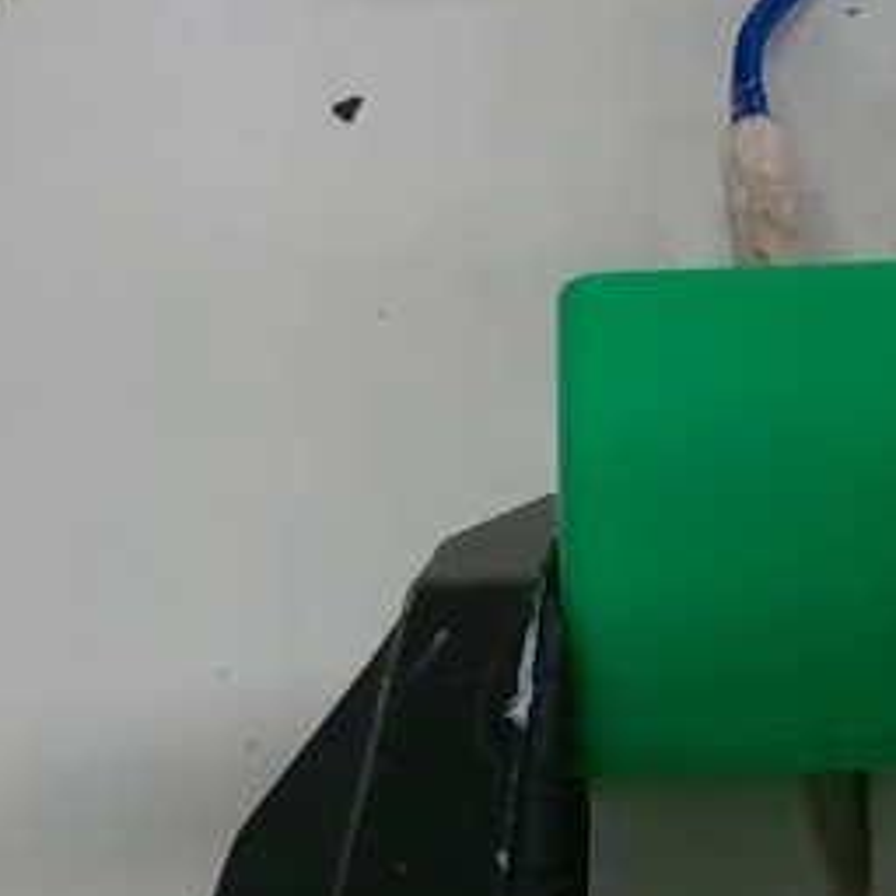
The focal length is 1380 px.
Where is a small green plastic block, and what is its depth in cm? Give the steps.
Location: (817, 558)
Edge pixels: (807, 268), (831, 768)
Size in pixels = sqrt((831 - 807)^2 + (768 - 268)^2) = 501 px
Real size: about 2.8 cm
Depth = focal length * real size / size in pixels = 1380 * 2.8 / 501 = 7.7 cm
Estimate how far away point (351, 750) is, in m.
0.068
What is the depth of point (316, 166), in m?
0.110
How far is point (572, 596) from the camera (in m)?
0.076
